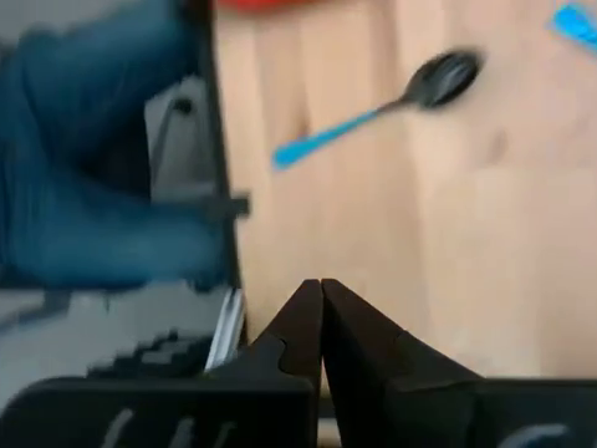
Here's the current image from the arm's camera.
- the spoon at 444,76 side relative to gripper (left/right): right
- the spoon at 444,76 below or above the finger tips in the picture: above
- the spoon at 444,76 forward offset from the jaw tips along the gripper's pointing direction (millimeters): 268
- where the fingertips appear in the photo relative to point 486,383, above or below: above
